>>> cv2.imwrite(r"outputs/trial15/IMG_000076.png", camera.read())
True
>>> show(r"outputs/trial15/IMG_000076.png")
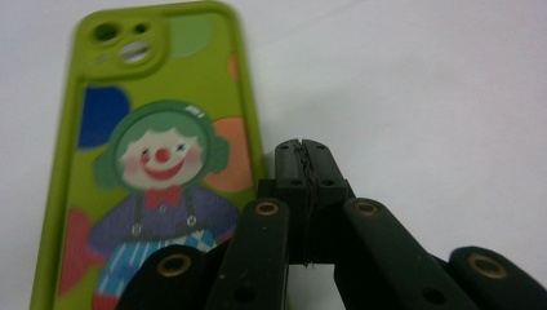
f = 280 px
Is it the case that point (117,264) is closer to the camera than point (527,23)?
Yes.

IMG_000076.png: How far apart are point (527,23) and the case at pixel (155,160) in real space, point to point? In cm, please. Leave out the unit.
20.4

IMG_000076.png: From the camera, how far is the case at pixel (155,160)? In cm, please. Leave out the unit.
10.3

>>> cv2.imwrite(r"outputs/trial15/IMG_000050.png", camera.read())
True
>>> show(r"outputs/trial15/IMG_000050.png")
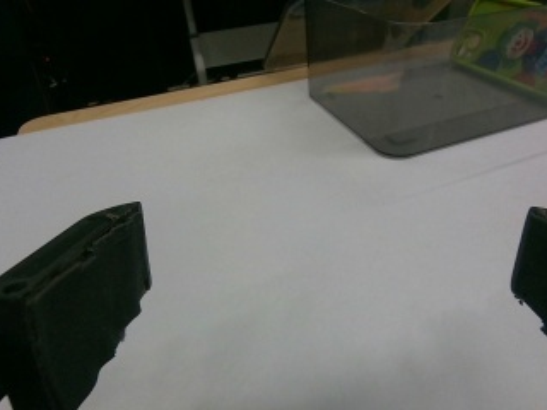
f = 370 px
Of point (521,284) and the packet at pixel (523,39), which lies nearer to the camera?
point (521,284)

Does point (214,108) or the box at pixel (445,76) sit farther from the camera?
point (214,108)

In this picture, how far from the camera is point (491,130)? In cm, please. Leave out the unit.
30.1

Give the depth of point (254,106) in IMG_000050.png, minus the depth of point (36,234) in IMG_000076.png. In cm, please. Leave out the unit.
28.5

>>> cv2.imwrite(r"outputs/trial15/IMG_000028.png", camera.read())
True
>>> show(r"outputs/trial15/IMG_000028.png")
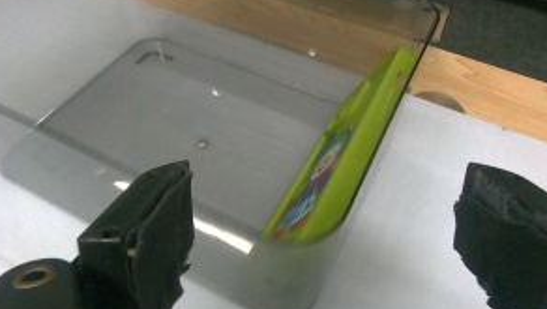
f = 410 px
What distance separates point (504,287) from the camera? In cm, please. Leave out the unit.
8.0

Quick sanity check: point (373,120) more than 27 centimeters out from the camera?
No.

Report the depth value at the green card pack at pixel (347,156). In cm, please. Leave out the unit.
18.0

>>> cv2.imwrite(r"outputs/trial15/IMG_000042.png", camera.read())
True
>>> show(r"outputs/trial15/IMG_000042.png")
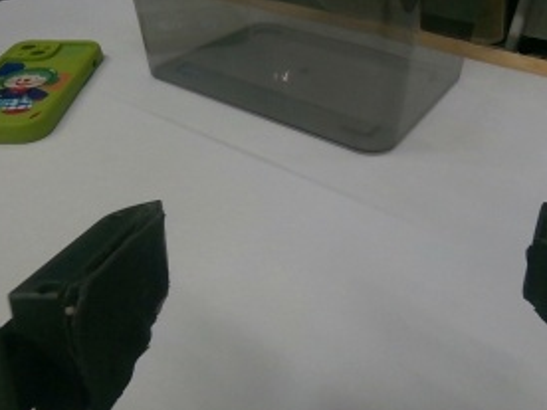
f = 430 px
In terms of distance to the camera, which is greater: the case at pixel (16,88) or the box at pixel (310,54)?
case

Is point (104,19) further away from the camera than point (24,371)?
Yes.

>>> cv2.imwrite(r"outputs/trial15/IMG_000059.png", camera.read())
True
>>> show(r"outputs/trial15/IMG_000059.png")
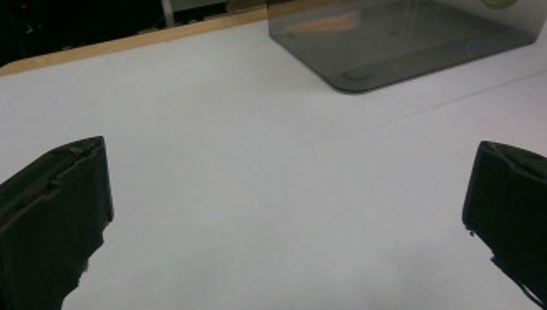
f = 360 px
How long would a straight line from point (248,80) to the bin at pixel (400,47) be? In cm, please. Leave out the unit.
13.0

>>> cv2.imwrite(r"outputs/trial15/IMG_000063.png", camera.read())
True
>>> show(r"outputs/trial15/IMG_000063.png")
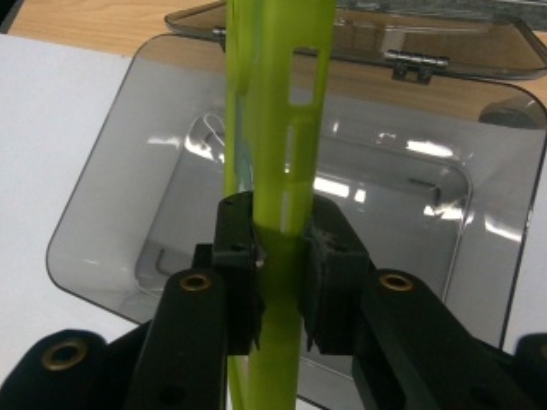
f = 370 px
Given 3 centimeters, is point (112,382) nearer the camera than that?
No.

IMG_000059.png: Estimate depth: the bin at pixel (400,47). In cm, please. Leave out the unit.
28.2

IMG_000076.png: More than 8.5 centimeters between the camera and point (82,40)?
Yes.

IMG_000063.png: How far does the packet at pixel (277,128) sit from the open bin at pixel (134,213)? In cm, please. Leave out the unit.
22.8

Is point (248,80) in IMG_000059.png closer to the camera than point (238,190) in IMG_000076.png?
No.

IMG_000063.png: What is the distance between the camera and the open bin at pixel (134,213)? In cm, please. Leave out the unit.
27.7

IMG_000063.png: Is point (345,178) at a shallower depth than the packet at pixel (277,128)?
No.

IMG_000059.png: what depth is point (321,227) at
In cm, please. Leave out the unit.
19.6

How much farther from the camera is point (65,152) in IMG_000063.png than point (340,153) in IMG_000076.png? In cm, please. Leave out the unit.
22.1

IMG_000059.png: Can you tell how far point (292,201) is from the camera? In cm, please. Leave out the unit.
21.1

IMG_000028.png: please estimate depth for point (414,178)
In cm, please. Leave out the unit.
26.8

